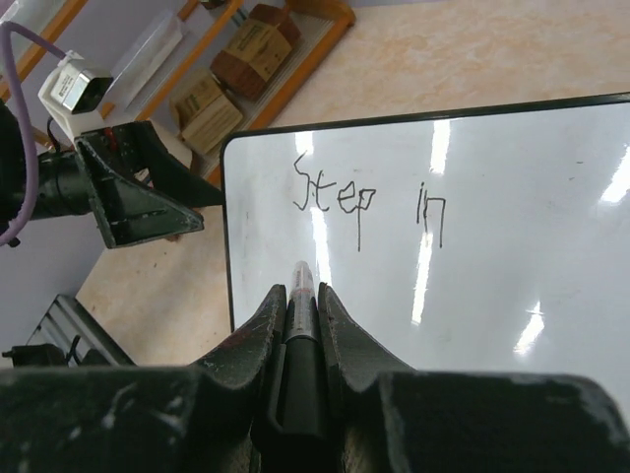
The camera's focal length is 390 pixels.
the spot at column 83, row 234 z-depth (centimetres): 78.9
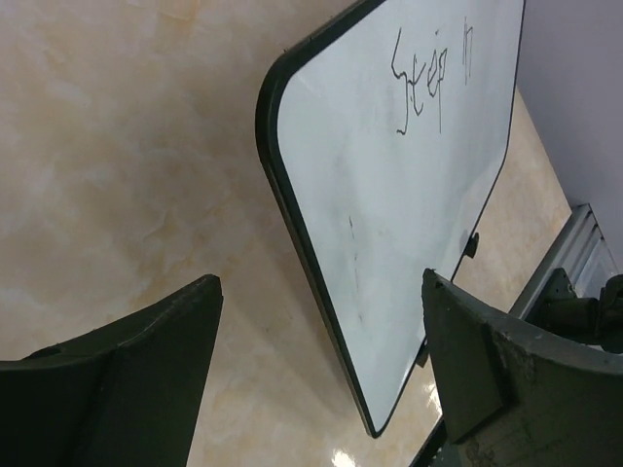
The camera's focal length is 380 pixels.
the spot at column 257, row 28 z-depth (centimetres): 35.6
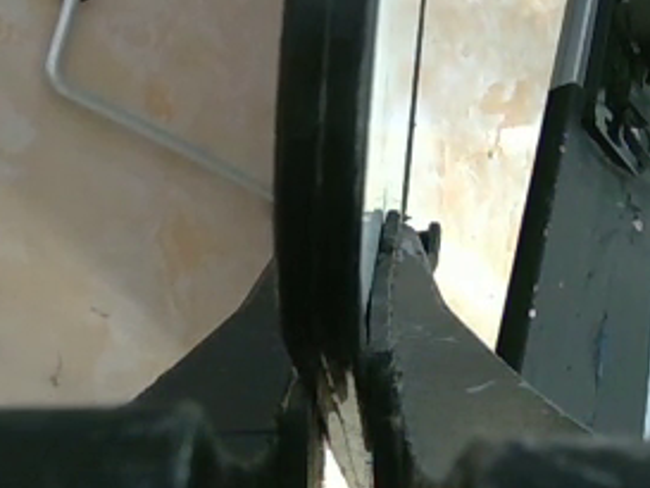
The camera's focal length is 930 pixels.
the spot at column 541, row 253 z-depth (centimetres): 47.1
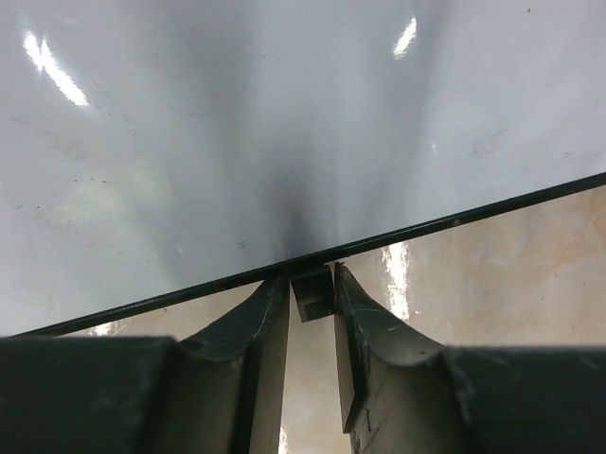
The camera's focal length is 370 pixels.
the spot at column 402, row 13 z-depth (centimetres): 13.8
